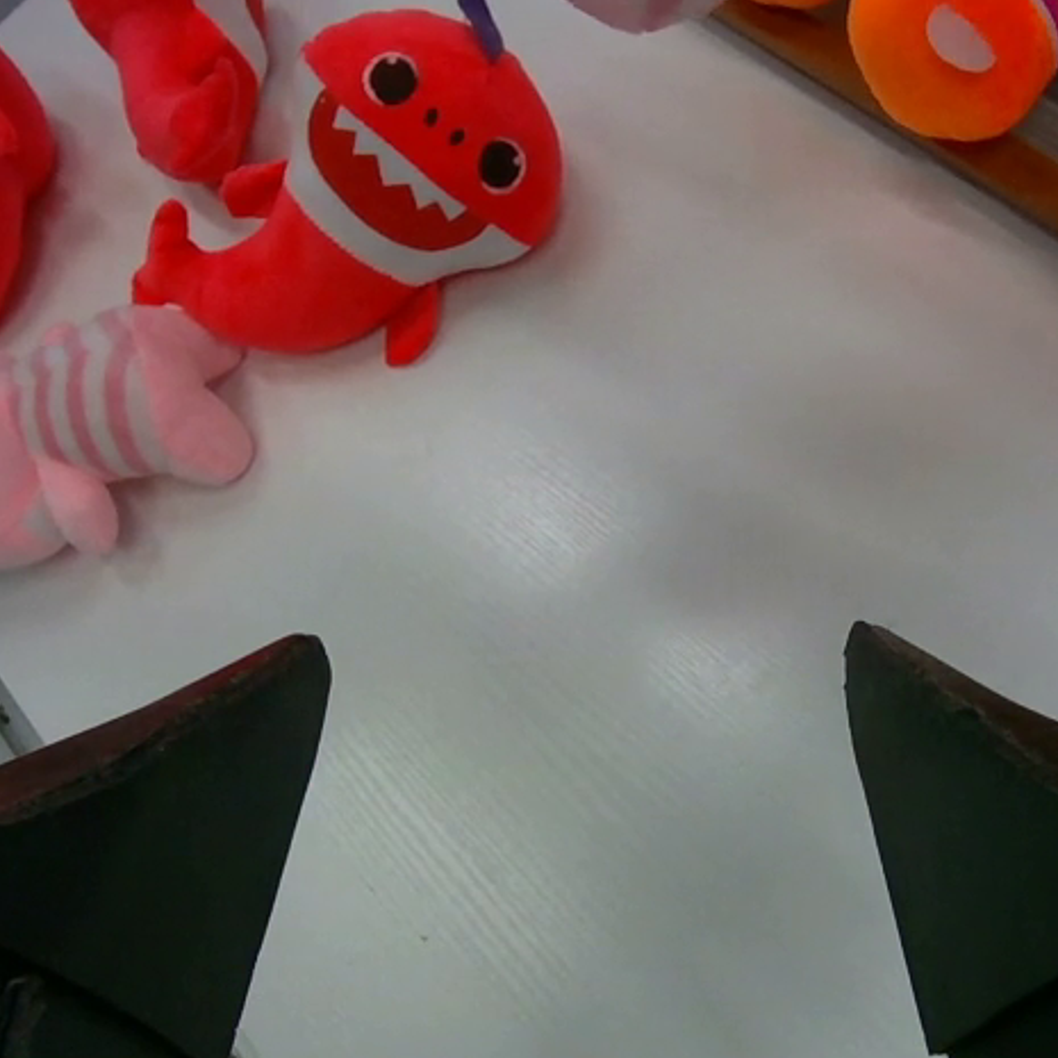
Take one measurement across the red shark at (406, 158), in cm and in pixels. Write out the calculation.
Real size ≈ 19.2 cm
Edge pixels: (219, 332), (514, 59)
Apparent size = √((514 - 219)² + (332 - 59)²) = 402 px
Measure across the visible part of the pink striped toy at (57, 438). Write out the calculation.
Real size ≈ 9.6 cm
Edge pixels: (43, 343), (73, 547)
Apparent size = √((73 - 43)² + (547 - 343)²) = 206 px
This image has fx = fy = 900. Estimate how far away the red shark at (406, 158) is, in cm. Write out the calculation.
Distance = focal length × real size / apparent size = 900 × 19.2 / 402 = 43.0 cm
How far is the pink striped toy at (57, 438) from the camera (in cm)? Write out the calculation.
Distance = focal length × real size / apparent size = 900 × 9.6 / 206 = 41.9 cm
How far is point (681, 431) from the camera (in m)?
0.40
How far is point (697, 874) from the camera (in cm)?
33.4
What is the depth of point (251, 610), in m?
0.42
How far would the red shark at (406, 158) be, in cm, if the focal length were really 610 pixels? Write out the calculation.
Distance = focal length × real size / apparent size = 610 × 19.2 / 402 = 29.1 cm
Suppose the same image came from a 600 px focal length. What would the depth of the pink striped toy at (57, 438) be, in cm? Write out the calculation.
Distance = focal length × real size / apparent size = 600 × 9.6 / 206 = 28.0 cm
